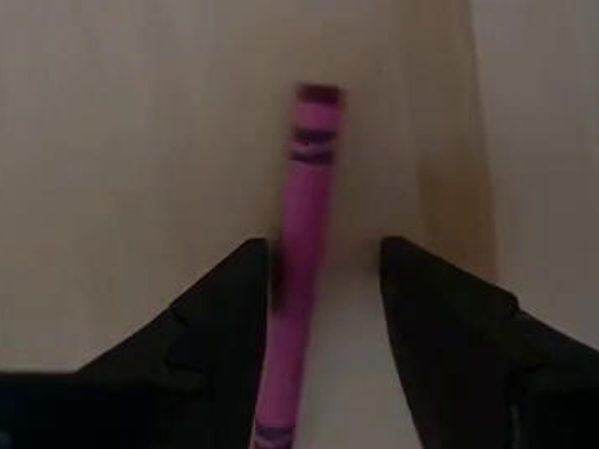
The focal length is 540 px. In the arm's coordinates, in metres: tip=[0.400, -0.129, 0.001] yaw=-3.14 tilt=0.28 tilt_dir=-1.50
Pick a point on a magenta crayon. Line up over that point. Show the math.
Magenta crayon: at (307, 242)
Spot straight below the gripper: (335, 265)
Offset right in the picture ≈ -0.006 m
Offset up in the picture ≈ 0.005 m
Picture right, in the arm's axes = (cos(yaw), sin(yaw)) = (cos(-3.14), sin(-3.14)) = (-1.000, -0.002)
Picture up, in the arm's axes = (-sin(yaw), cos(yaw)) = (0.002, -1.000)
Move = offset right * picture right + offset up * picture up = -0.006 * (-1.000, -0.002) + 0.005 * (0.002, -1.000) = (0.006, -0.005) m
Goal = tip + move = (0.400, -0.129) + (0.006, -0.005) = (0.406, -0.134) m
Distance to move = sqrt(0.006^2 + (-0.005)^2) = 0.008 m
Lined up before moving (within 0.02 m)? 0.008 < 0.02, so yes
